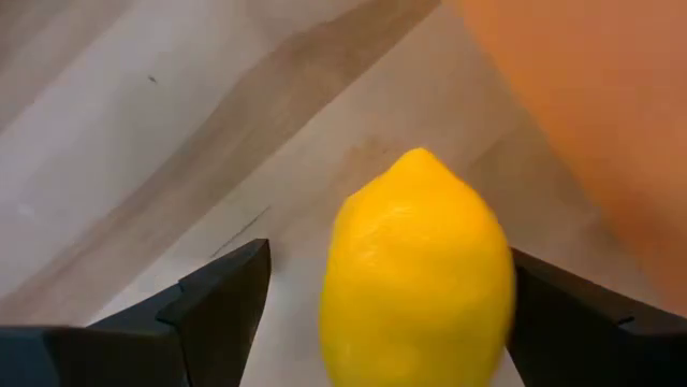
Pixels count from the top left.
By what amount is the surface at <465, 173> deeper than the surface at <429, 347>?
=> 4.1 cm
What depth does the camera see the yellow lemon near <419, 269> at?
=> 7.1 cm
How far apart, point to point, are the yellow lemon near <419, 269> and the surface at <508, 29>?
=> 8.0 cm
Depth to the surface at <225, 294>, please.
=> 7.4 cm
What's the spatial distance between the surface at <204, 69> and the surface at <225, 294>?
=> 6.6 cm
